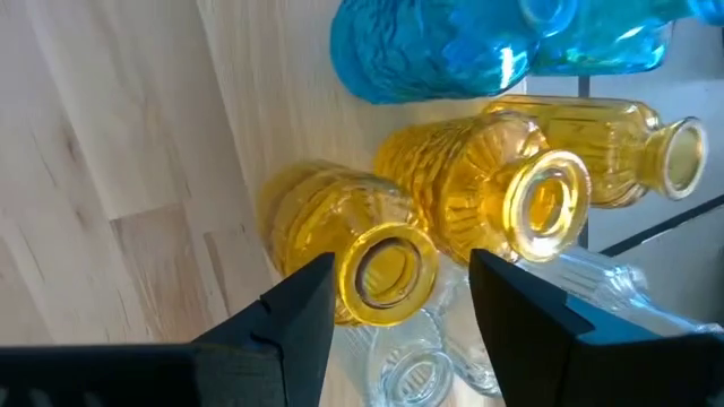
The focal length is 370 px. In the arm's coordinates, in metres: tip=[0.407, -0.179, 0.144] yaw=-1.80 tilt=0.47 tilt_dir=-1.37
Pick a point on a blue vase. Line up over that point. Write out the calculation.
Blue vase: at (421, 50)
Spot straight below the gripper: (381, 253)
Offset right in the image ≈ 0.025 m
Offset up in the image ≈ 0.070 m
Image right, in the arm's axes = (cos(yaw), sin(yaw)) = (cos(-1.80), sin(-1.80)) = (-0.227, -0.974)
Image up, in the arm's axes = (-sin(yaw), cos(yaw)) = (0.974, -0.227)
Move = offset right · image right + offset up · image up = 0.025 · (-0.227, -0.974) + 0.070 · (0.974, -0.227) = (0.063, -0.040) m
New position = tip + move = (0.407, -0.179) + (0.063, -0.040) = (0.470, -0.219) m
Length of the move = √(0.063² + (-0.040)²) = 0.075 m
Lined up before the move (within 0.02 m)? 0.075 ≥ 0.02, so no
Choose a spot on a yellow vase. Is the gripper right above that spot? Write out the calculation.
Yellow vase: at (641, 154)
Spot straight below the gripper: (381, 253)
Offset right in the image ≈ 0.124 m
Offset up in the image ≈ 0.032 m
Image right, in the arm's axes = (cos(yaw), sin(yaw)) = (cos(-1.80), sin(-1.80)) = (-0.227, -0.974)
Image up, in the arm's axes = (-sin(yaw), cos(yaw)) = (0.974, -0.227)
Move = offset right · image right + offset up · image up = 0.124 · (-0.227, -0.974) + 0.032 · (0.974, -0.227) = (0.003, -0.128) m
New position = tip + move = (0.407, -0.179) + (0.003, -0.128) = (0.410, -0.307) m
Length of the move = √(0.003² + (-0.128)²) = 0.128 m
Lined up (within 0.02 m)? 0.128 ≥ 0.02, so no
